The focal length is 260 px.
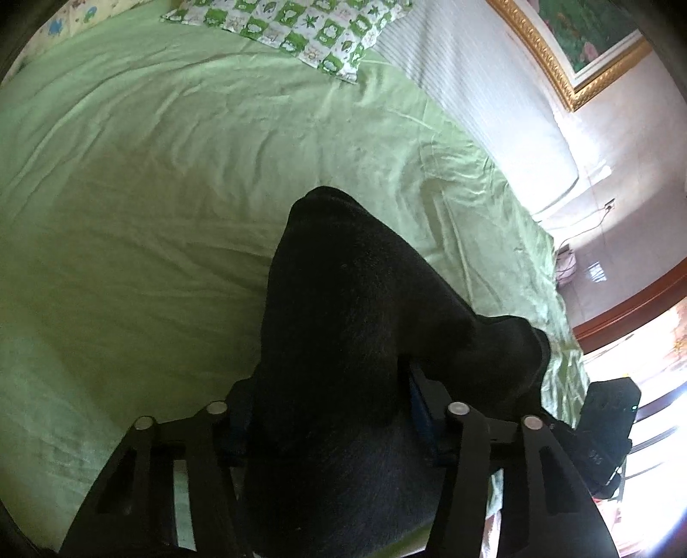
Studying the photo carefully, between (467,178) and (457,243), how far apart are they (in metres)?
0.239

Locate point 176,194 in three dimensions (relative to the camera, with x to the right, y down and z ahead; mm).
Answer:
(-99, -55, 132)

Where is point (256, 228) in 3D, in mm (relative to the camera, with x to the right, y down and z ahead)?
(-52, -36, 159)

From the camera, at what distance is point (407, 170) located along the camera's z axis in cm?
34.0

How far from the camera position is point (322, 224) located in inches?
4.31

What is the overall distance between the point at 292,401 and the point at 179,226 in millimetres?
114

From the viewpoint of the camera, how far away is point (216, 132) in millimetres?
166

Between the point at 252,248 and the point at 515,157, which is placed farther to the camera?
the point at 515,157

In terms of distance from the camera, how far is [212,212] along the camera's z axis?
0.143 meters

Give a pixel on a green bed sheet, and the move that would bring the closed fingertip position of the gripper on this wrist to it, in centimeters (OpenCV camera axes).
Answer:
(129, 215), offset (-11.6, -7.4, -2.2)

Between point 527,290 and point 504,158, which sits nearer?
point 527,290

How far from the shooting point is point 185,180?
0.457 ft

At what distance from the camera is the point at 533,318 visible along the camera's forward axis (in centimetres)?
36.8

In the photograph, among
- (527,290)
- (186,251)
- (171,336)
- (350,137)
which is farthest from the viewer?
(527,290)

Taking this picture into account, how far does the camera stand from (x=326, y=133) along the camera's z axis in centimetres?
24.8

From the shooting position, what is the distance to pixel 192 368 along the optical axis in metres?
0.103

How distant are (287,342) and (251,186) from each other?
0.128 meters

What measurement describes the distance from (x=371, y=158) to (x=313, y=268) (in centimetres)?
23.6
